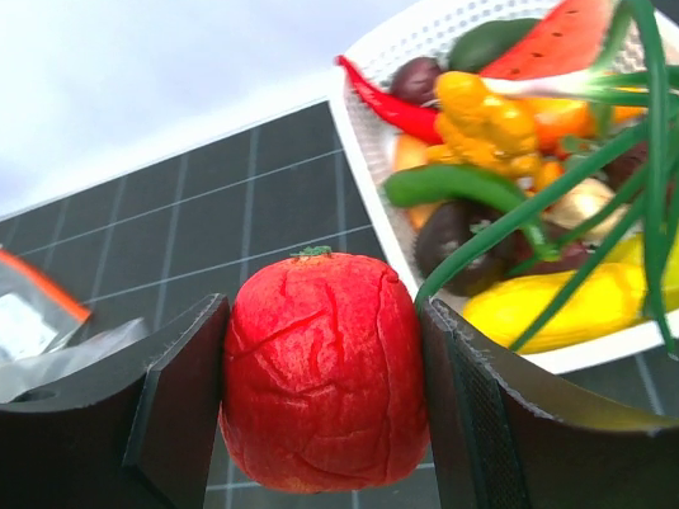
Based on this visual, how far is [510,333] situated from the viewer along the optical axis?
301mm

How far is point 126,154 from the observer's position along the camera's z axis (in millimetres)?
665

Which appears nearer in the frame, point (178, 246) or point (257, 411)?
point (257, 411)

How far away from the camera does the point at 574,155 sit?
359 mm

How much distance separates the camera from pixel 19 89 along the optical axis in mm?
576

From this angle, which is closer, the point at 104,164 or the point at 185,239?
the point at 185,239

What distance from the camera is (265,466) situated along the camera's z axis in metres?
0.12

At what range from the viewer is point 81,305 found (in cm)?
57.6

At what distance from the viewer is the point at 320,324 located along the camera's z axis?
119mm

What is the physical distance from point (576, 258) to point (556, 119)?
10.7cm

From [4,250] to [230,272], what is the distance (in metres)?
0.38

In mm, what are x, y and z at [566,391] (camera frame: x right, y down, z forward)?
(38, 23, 82)

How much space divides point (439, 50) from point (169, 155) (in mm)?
372

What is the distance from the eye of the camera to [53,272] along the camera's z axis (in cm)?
63.0

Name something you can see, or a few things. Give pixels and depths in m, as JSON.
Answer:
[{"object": "white basket", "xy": [433, 29], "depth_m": 0.464}]

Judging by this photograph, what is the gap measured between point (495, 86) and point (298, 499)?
0.32m

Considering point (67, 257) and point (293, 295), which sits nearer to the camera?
point (293, 295)

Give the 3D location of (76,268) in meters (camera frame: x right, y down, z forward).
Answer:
(-0.330, 0.017, 0.616)
